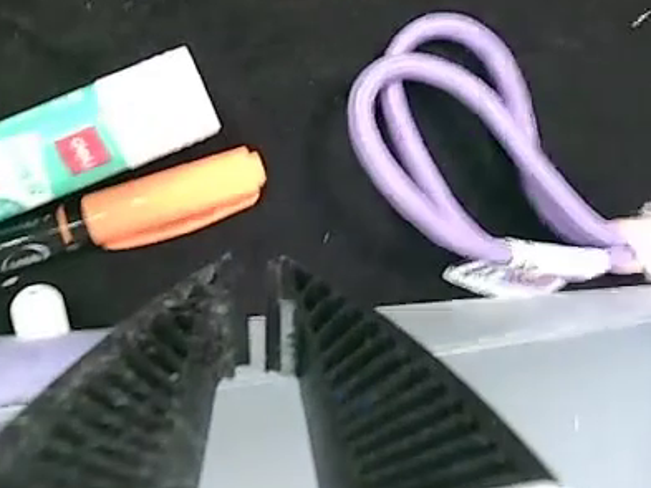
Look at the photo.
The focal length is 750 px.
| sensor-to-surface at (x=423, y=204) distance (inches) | 6.9 |
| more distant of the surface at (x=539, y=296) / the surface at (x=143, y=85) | surface at (x=539, y=296) |
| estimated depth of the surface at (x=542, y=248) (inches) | 7.6 |
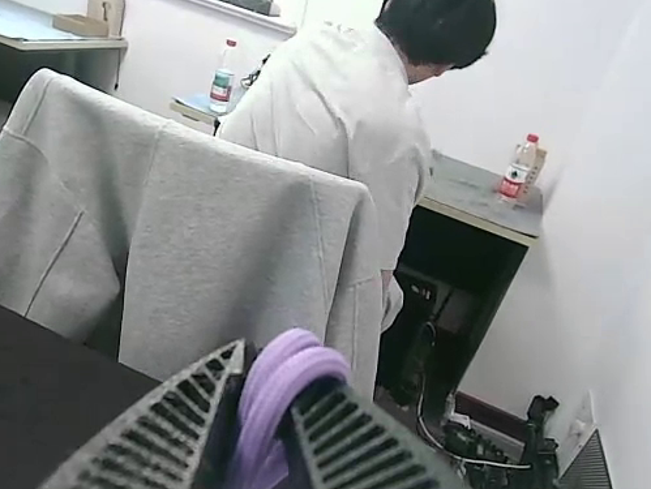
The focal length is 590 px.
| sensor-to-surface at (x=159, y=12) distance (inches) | 99.1 |
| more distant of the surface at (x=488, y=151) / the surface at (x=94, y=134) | surface at (x=488, y=151) |
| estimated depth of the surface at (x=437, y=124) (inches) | 87.1 |
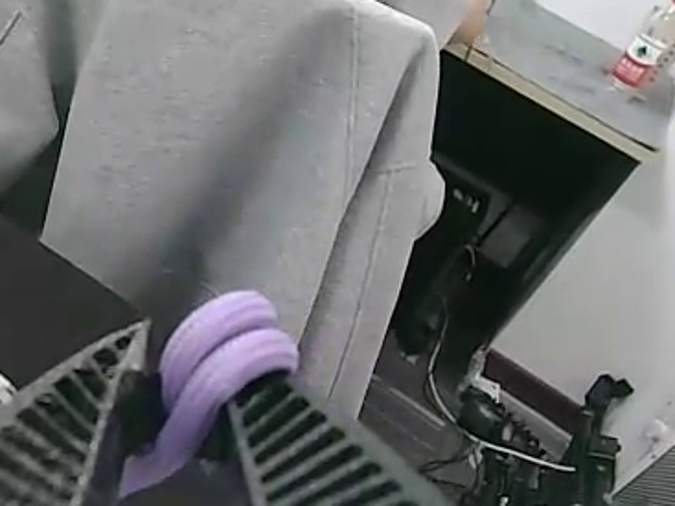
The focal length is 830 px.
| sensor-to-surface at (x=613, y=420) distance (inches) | 78.3 |
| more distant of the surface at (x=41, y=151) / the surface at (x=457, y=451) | surface at (x=457, y=451) |
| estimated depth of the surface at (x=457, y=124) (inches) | 77.9 |
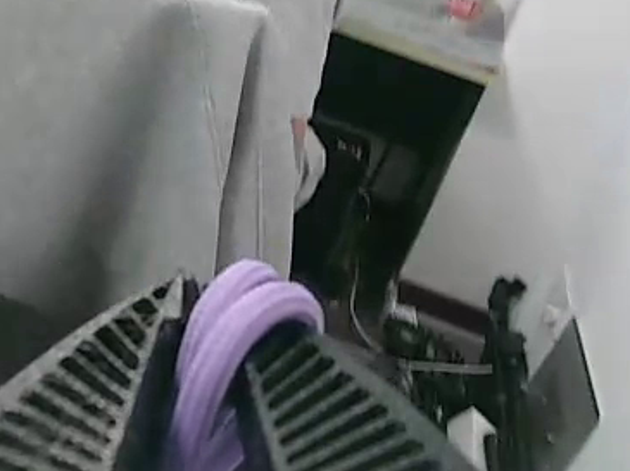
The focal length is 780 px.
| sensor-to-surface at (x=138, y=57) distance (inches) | 28.0 |
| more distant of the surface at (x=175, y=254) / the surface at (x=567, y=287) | surface at (x=567, y=287) |
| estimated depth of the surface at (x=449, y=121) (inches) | 78.6 |
